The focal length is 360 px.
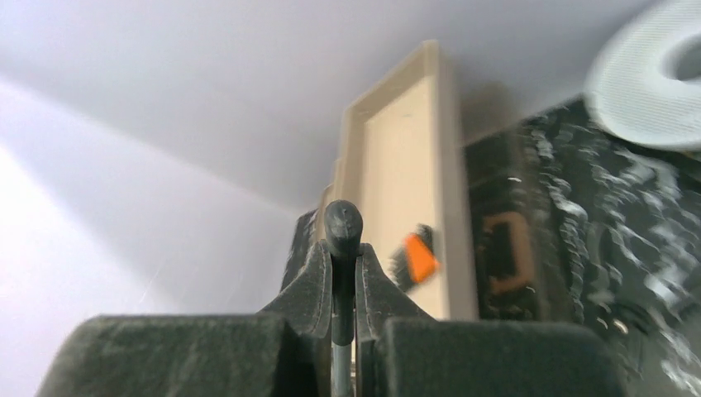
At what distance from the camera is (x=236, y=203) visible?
103.6 cm

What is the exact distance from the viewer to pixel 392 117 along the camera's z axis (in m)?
0.523

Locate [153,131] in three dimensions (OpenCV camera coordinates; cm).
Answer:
(-47.7, -16.9, 85.8)

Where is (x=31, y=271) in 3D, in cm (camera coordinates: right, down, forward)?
(-65.8, 14.3, 73.0)

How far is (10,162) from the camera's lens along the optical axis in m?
0.748

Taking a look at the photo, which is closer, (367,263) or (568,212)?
(367,263)

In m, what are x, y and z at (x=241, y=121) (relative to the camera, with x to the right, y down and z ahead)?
(-0.227, -0.168, 0.743)

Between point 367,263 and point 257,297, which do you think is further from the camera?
point 257,297

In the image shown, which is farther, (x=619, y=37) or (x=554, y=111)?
(x=554, y=111)

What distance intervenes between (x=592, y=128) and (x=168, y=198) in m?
0.919

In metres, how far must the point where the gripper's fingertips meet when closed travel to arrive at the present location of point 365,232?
0.314

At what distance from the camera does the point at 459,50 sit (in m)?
0.501

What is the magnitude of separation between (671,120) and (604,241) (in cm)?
14.4

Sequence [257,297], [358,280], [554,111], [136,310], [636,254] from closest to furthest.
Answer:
[358,280] < [636,254] < [554,111] < [136,310] < [257,297]

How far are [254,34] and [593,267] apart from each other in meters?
0.551

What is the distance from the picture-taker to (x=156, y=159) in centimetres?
92.8

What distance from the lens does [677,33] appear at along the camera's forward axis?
1.247 ft

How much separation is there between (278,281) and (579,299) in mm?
817

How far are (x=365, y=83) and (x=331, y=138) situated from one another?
0.182 meters

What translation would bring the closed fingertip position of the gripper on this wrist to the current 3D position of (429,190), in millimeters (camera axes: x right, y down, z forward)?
(94, -30, 247)

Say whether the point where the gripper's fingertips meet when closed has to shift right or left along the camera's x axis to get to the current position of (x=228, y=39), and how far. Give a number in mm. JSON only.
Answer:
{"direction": "left", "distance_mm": 182}

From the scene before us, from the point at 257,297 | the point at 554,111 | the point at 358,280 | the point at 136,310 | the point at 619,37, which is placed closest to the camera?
the point at 358,280

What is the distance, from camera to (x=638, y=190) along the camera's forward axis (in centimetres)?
41.0

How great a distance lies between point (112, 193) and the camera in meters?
0.848

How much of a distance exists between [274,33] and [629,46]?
0.458 m

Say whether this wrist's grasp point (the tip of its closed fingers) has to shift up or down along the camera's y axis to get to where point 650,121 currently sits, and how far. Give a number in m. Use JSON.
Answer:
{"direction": "up", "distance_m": 0.101}

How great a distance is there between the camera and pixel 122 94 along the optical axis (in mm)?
742
